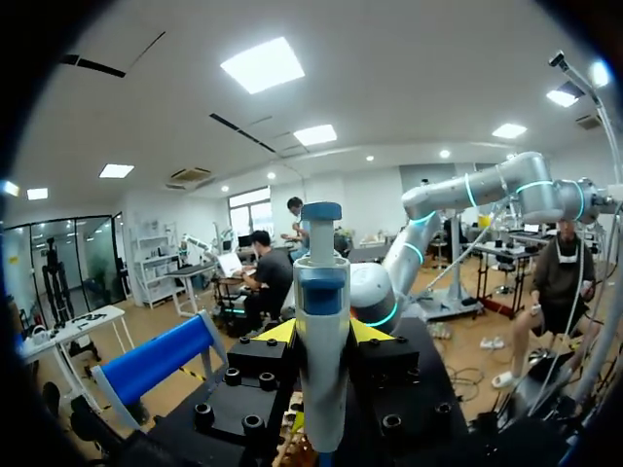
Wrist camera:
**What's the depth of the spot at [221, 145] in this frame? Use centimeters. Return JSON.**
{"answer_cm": 268.3}

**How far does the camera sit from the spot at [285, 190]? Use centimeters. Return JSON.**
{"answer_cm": 571.7}

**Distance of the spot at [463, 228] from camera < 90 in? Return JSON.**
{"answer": false}

